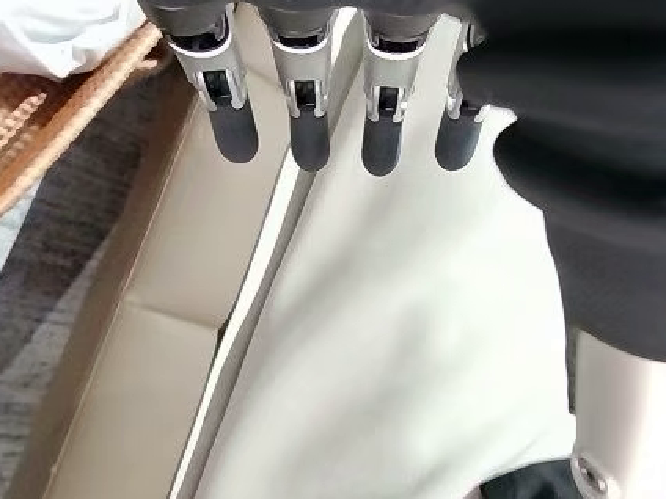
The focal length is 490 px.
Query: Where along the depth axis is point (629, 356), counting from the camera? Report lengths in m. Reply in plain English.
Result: It's 0.067 m away.
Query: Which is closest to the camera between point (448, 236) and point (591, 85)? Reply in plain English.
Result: That's point (591, 85).
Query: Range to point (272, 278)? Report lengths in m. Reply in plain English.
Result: 0.361 m, roughly.
